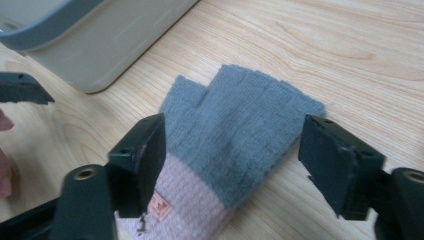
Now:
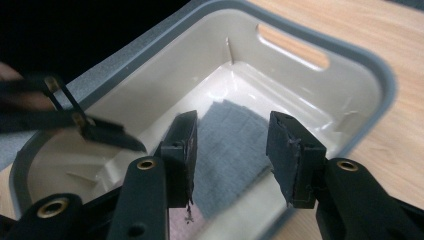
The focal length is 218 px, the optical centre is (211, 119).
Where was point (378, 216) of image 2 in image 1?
on the gripper
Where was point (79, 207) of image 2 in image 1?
on the gripper
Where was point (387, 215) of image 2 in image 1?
on the gripper
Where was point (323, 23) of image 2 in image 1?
out of view
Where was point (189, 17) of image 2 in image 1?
out of view
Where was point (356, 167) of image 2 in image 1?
on the gripper
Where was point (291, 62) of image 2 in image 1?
out of view
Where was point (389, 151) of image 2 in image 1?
out of view
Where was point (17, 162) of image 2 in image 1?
out of view
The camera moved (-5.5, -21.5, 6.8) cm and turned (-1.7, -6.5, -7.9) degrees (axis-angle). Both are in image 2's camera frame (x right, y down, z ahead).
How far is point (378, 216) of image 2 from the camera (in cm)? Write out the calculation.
Same point in image 1: it moves with the camera, so can't triangulate
Depth by eye: about 5.0 cm
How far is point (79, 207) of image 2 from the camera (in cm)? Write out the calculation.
Same point in image 1: it moves with the camera, so can't triangulate
Depth by eye: about 5.6 cm
